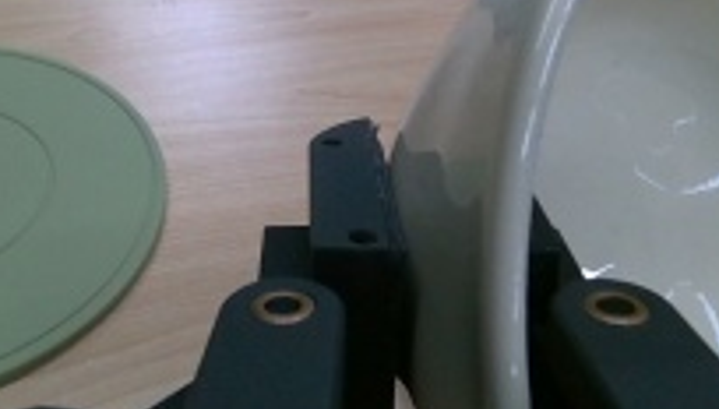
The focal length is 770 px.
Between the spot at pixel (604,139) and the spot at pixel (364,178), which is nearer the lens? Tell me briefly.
The spot at pixel (364,178).
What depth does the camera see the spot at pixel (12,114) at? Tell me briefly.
Somewhere near 27.8 cm.
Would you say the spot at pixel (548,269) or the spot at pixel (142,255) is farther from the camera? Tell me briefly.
The spot at pixel (142,255) is further away.
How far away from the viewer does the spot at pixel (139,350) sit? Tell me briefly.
Roughly 22.8 cm.
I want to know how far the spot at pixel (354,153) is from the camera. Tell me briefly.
Depth: 10.0 cm.
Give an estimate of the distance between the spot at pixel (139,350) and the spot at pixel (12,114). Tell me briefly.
Roughly 11.1 cm.
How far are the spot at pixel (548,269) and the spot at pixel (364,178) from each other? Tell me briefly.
Approximately 2.5 cm.
